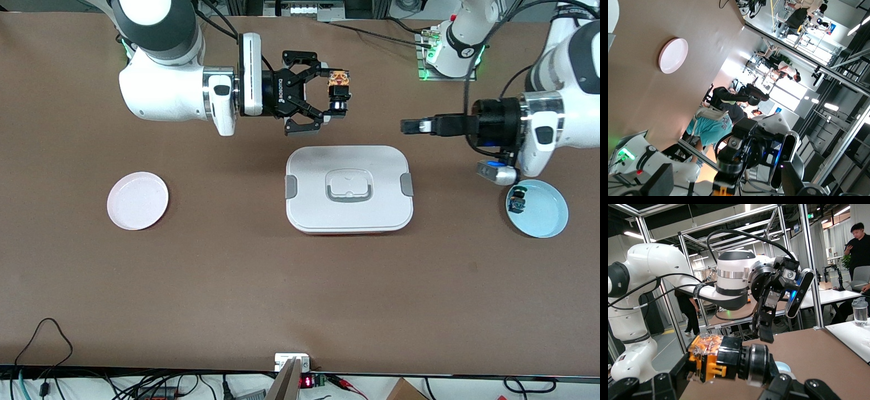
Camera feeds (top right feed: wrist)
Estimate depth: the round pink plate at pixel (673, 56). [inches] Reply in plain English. Depth: 34.6 inches.
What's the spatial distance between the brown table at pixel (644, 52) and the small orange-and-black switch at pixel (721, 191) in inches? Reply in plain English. roughly 24.7 inches
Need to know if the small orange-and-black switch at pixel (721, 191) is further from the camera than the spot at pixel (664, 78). nope
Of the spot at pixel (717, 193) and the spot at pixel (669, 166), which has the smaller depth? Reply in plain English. That's the spot at pixel (669, 166).
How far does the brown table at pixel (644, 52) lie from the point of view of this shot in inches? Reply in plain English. Roughly 28.3 inches from the viewpoint.
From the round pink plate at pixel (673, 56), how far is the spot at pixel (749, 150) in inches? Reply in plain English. Looks like 26.7 inches.
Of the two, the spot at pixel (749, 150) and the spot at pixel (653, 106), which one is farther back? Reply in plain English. It's the spot at pixel (653, 106).
